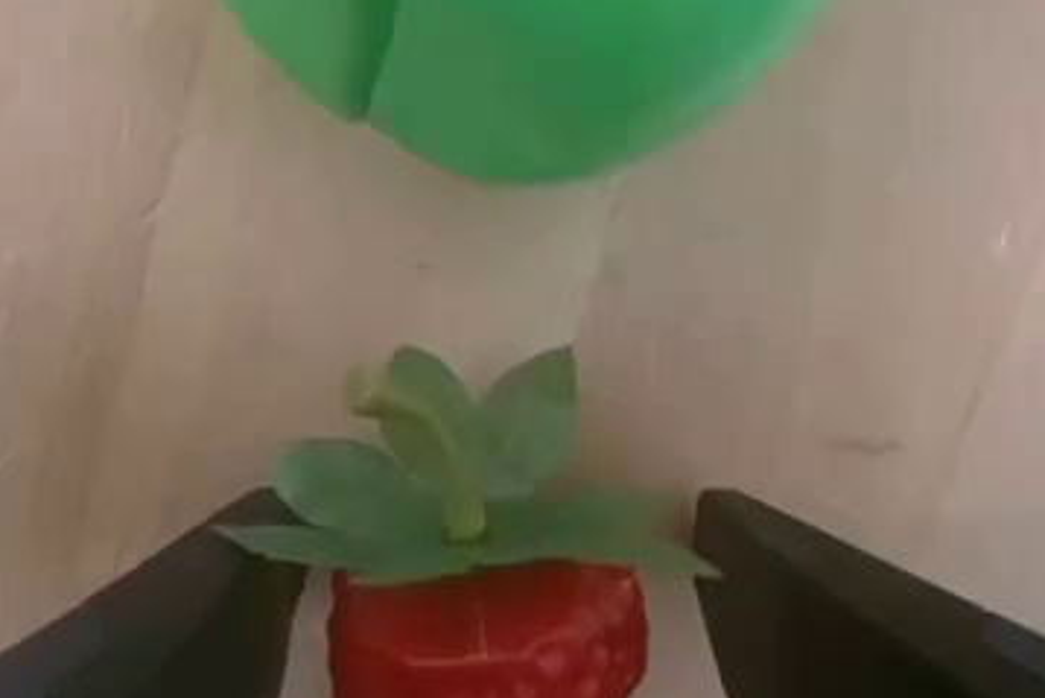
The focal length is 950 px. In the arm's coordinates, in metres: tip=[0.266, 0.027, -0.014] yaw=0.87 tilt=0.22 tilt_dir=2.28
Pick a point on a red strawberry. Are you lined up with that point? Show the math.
Red strawberry: at (486, 661)
Spot straight below the gripper: (480, 552)
Gap right in the image: about -0.002 m
Gap up in the image: about -0.004 m
Image right, in the arm's axes = (cos(yaw), sin(yaw)) = (cos(0.87), sin(0.87)) = (0.645, 0.764)
Image up, in the arm's axes = (-sin(yaw), cos(yaw)) = (-0.764, 0.645)
Move = gap right * image right + gap up * image up = -0.002 * (0.645, 0.764) + (-0.004) * (-0.764, 0.645) = (0.002, -0.004) m
Target = tip + move = (0.266, 0.027) + (0.002, -0.004) = (0.268, 0.023) m
Length of the move = sqrt(0.002^2 + (-0.004)^2) = 0.004 m
Lined up (within 0.02 m)? 0.004 < 0.02, so yes
